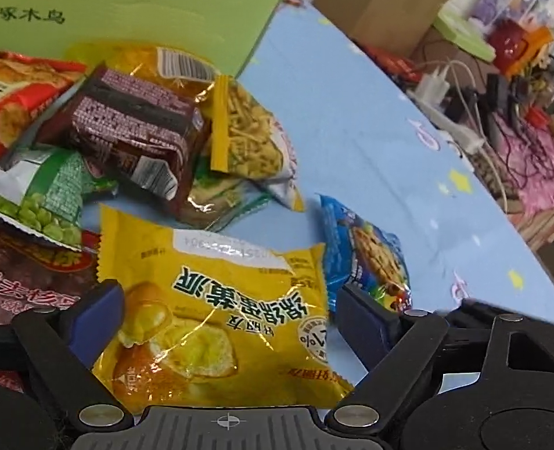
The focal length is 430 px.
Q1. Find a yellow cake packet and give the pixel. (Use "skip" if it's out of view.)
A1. column 219, row 306

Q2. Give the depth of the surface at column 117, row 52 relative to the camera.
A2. 9.4 inches.

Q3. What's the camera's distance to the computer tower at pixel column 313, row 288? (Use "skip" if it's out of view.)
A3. skip

